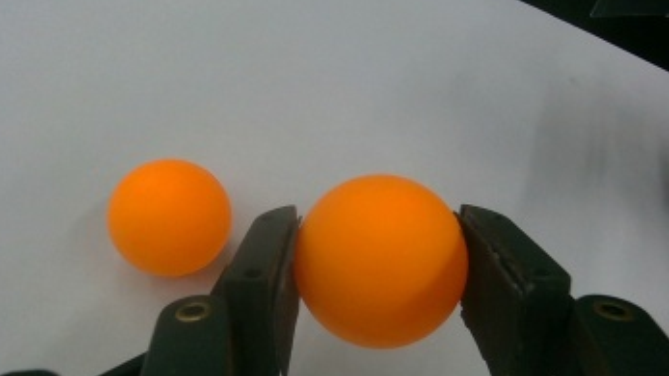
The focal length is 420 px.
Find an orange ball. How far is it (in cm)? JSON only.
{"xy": [168, 209], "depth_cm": 12.7}
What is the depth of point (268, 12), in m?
0.260
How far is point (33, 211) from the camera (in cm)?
15.4
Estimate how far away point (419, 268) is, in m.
0.075
